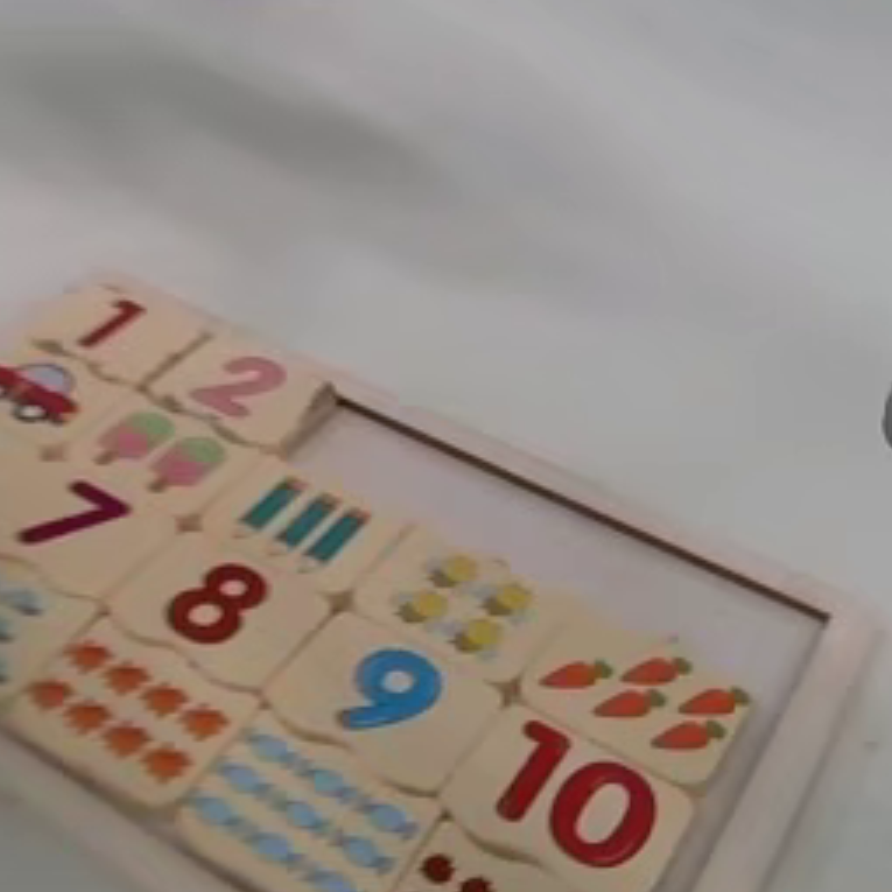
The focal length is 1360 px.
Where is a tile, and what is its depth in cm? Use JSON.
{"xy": [299, 820], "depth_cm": 21.3}
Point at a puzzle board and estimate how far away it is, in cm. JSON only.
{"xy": [463, 736], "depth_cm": 22.7}
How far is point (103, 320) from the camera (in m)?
0.327
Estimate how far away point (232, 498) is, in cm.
27.5
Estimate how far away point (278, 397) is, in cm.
30.3
